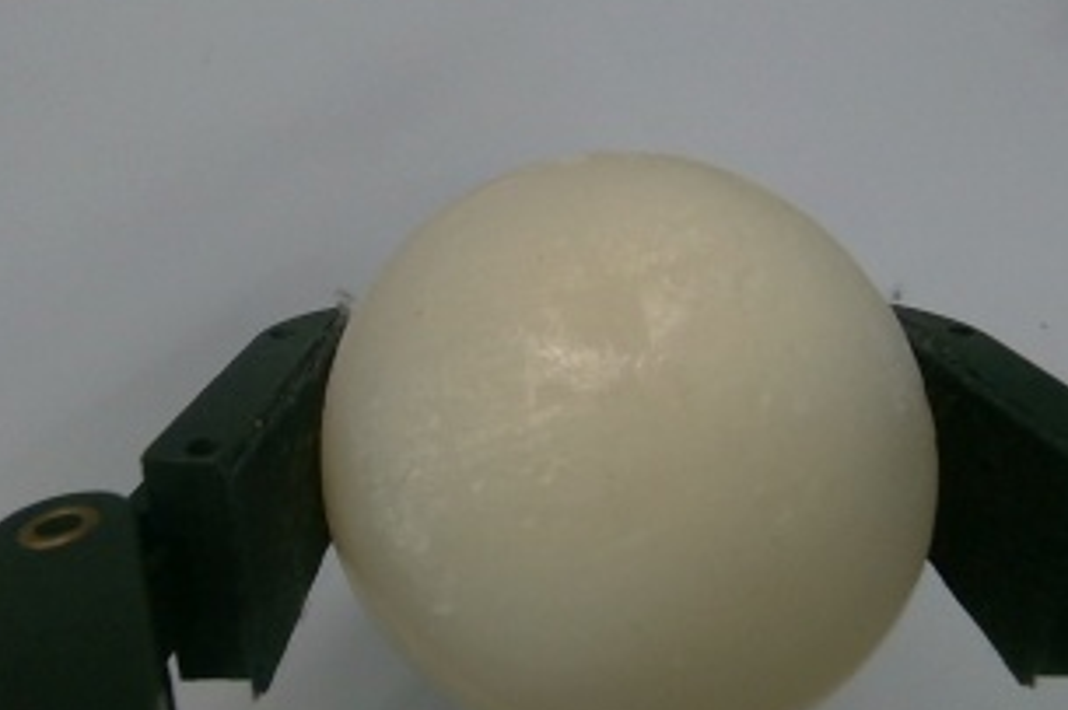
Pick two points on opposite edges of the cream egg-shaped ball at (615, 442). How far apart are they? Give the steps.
Real size: about 6.2 cm
Edge pixels: (323, 442), (933, 442)
Size in the image = 933 - 323 = 610 px
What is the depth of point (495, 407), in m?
0.070
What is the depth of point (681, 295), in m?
0.072
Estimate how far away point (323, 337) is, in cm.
8.8
